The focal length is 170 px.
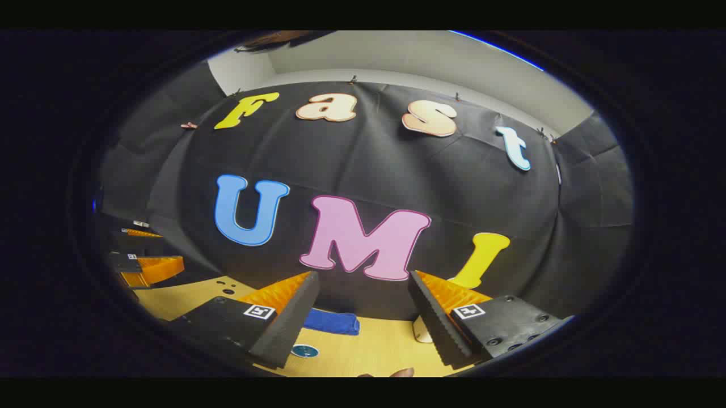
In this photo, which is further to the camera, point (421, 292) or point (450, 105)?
point (450, 105)

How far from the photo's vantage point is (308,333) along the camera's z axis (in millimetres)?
470

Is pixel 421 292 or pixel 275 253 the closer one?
pixel 421 292

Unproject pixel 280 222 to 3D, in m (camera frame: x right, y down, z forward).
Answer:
(-0.272, 0.018, 0.516)

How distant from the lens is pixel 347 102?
524 millimetres

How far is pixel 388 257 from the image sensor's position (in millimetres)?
516

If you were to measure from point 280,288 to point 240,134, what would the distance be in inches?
30.36

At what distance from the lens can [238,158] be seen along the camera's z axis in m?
0.516

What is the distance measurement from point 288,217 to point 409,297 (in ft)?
1.742

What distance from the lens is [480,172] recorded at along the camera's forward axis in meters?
0.489

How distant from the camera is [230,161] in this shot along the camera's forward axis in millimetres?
499

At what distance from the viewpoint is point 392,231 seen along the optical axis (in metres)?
0.510

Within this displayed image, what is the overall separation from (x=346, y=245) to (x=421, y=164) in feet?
1.236

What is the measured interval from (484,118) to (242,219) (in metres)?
1.118

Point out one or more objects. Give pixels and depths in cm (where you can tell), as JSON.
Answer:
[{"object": "folded blue cloth", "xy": [332, 322], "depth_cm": 56.7}, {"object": "round teal coaster", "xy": [304, 351]}]

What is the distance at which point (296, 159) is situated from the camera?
517 mm

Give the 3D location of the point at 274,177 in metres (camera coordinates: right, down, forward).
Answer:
(-0.305, -0.156, 0.517)
